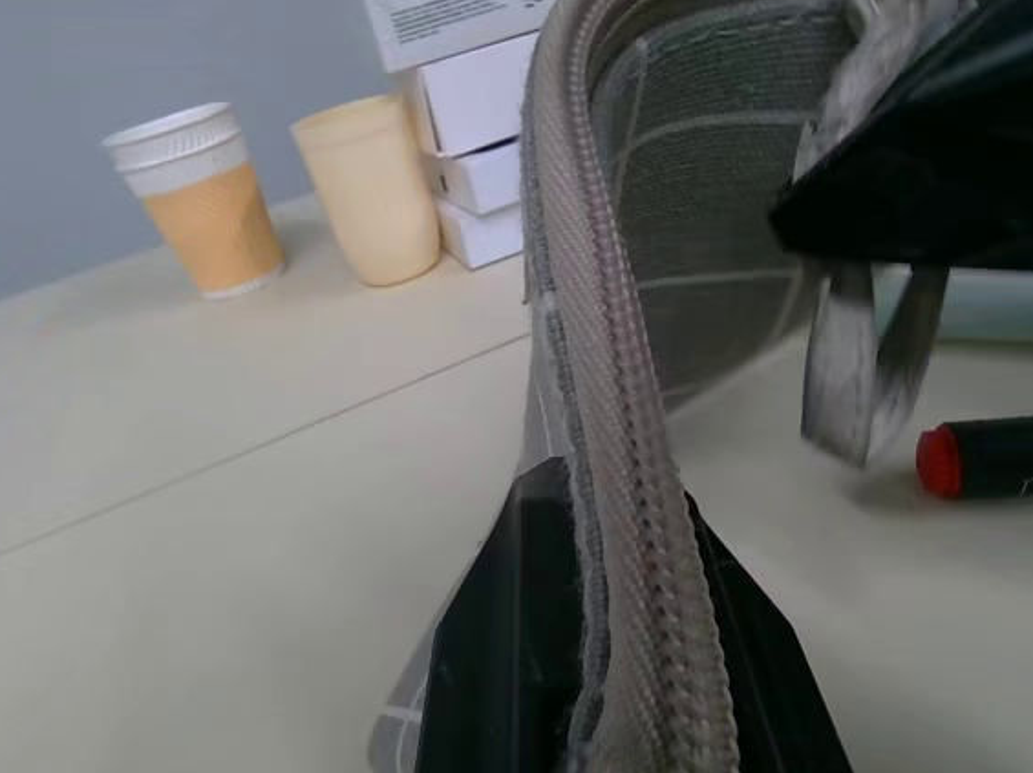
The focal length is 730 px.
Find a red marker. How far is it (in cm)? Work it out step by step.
Pixel: (1011, 457)
Opposite edges: (1008, 419), (1014, 496)
Size in the image = √((1014 - 1008)² + (496 - 419)²) = 77 px
Physical size ≈ 1.8 cm
Depth = focal length · physical size / size in the image = 730 · 1.8 / 77 = 17.1 cm
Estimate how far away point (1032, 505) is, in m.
0.166
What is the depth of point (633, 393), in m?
0.062
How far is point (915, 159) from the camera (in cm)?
9.3
